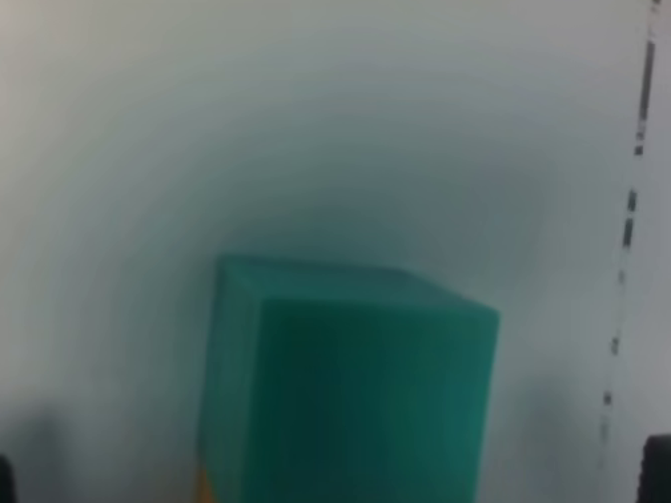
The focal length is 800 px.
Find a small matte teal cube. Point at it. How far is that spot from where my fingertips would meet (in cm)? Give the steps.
Where the fingertips would meet: pixel (320, 489), depth ≈ 12.0 cm
Small matte teal cube: pixel (349, 371), depth ≈ 11.5 cm
Forward = object depth − fingertip depth = 11.5 − 12.0 = -0.5 cm
Right of the fingertips ≈ 0.4 cm
Down from the fingertips ≈ -1.8 cm
Straight-line distance = √(forward² + right² + down²) = √((-0.5)² + 0.4² + (-1.8)²) = 1.9 cm
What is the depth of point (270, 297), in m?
0.110
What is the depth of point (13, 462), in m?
0.141
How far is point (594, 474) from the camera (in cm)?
18.0
